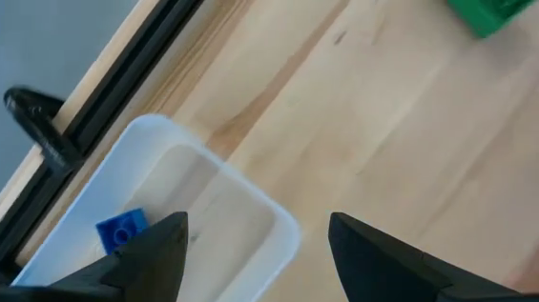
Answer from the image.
To make the green block at (480,17)'s bounding box enclose the blue block at (120,228) as well, do you extend it on the right or left side?

left

Is nudging the green block at (480,17) to the left in the camera frame the way to close the gap between it and the gripper?

yes

In standard image coordinates, where y grows downward, which of the green block at (480,17) or the blue block at (120,228) has the smaller y value?

the green block

If the blue block at (120,228) were pushed to the right in the image, would it end up nearer the photo's centre?

yes

